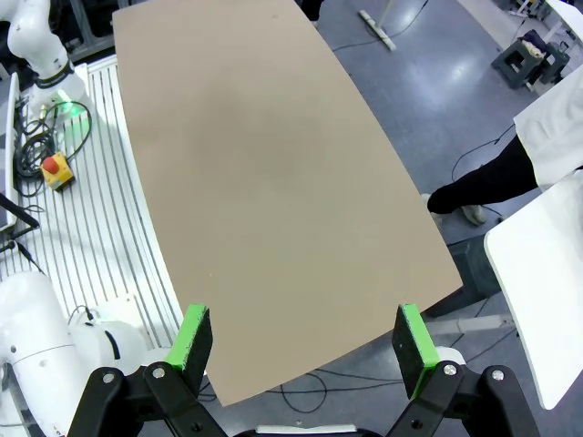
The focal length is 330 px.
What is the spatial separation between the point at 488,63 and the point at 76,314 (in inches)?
136.17

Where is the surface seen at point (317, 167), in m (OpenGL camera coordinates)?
(0.056, 0.132, -0.740)

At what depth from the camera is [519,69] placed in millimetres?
2349

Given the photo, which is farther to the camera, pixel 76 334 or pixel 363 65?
pixel 363 65

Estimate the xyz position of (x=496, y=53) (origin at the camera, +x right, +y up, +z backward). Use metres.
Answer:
(2.070, 1.754, -2.561)

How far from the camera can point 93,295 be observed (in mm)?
699

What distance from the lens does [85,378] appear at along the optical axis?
1.160 ft

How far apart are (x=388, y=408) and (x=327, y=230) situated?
1246mm

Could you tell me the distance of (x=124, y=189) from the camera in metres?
0.795

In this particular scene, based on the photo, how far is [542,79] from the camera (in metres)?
2.537

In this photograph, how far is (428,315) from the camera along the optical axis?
1.614 metres

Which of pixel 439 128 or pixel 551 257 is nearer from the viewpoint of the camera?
pixel 551 257

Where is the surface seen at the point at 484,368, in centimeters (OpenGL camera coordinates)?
(109.8, -81.7, -154.8)

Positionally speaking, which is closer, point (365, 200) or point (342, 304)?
point (342, 304)

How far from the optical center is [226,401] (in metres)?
0.560

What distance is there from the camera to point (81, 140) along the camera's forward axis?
32.17 inches

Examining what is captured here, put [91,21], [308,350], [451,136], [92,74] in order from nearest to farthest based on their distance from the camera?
1. [308,350]
2. [92,74]
3. [91,21]
4. [451,136]

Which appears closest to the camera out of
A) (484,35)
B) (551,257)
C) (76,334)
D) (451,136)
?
(76,334)

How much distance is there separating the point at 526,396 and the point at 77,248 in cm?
243.5

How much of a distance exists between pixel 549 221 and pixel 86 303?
1358 millimetres

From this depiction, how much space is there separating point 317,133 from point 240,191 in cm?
24.0

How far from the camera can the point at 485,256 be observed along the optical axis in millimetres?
1280

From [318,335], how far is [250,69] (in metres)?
0.677
